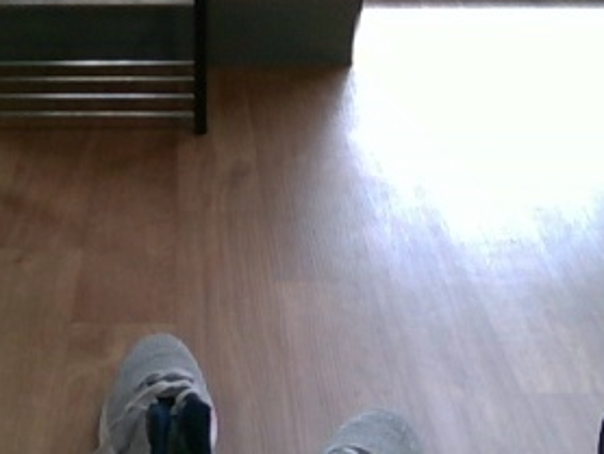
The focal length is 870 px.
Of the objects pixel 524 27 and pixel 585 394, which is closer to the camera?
pixel 585 394

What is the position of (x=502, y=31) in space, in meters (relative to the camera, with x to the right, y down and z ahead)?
(0.362, -0.358, 1.648)

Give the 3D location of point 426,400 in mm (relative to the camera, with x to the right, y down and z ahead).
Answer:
(112, 160, 822)

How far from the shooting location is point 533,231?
1077mm

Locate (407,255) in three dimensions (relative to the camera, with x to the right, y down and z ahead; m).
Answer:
(0.117, 0.032, 1.016)

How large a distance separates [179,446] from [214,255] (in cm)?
41.1

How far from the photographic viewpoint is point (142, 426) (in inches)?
25.17

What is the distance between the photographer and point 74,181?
3.604 ft

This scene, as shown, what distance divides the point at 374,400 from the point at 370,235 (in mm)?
275

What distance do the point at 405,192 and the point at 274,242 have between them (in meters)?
0.211

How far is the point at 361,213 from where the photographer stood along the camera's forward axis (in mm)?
1083

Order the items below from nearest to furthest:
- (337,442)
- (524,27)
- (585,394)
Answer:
(337,442) < (585,394) < (524,27)

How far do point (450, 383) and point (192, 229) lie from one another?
0.355 m

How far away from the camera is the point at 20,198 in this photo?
1.053 meters

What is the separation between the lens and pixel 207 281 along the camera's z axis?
3.097ft

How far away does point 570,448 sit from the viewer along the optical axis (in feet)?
2.590

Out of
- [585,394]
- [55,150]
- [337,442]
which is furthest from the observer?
[55,150]

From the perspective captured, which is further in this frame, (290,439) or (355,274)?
(355,274)

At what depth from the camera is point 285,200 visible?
43.30 inches

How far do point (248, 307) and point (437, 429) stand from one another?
231 millimetres

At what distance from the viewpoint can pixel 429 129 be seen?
4.241 ft

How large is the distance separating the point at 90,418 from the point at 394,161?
600mm
